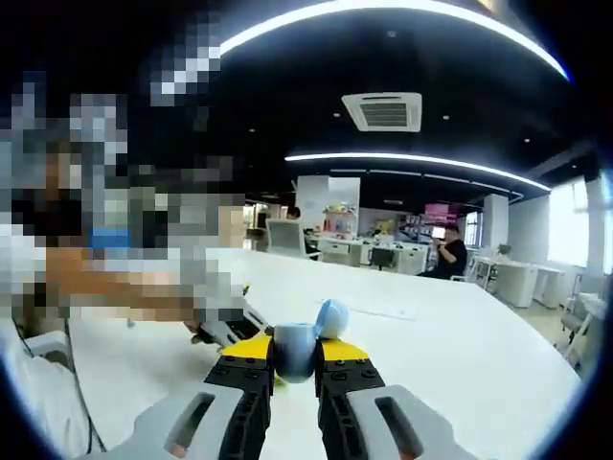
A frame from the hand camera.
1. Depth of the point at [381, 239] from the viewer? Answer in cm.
350.6 centimeters.
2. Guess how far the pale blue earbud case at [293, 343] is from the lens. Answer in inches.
3.6 inches.
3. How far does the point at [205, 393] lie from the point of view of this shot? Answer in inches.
1.9 inches.
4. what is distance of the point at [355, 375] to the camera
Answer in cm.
6.6 centimeters.
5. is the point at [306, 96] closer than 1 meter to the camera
No.
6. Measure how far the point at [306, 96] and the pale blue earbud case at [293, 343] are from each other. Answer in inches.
110.2 inches.
